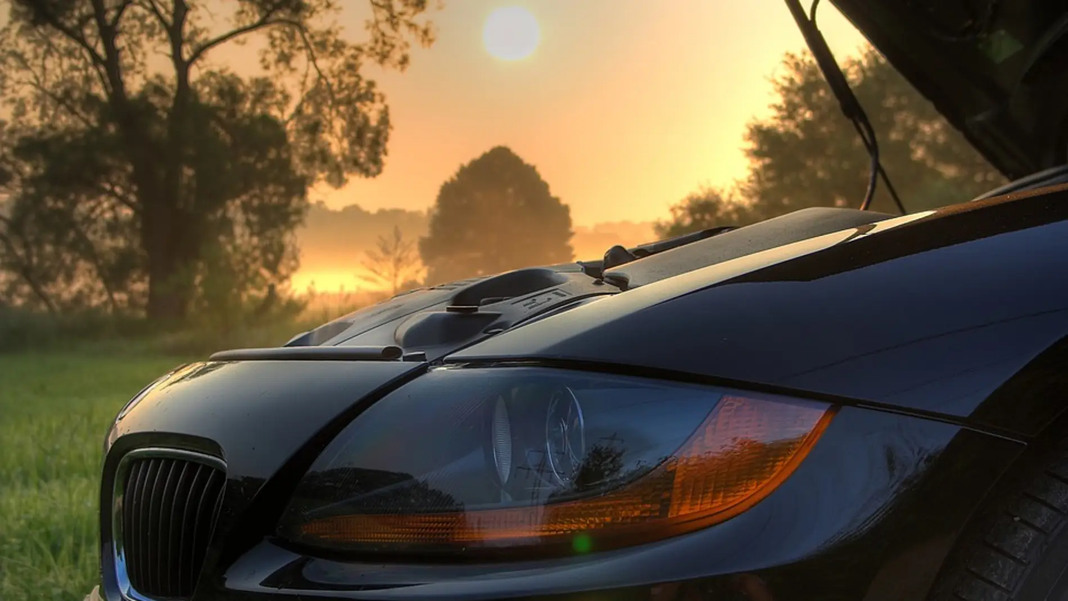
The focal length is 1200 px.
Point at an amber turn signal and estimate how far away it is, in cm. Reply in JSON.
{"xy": [630, 507], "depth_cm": 113.2}
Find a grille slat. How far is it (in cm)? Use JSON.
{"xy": [134, 506], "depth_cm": 143.7}
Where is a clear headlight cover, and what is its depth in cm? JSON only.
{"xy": [544, 461], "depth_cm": 116.5}
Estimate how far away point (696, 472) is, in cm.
112.8
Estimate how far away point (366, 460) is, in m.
1.22
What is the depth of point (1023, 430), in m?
1.14
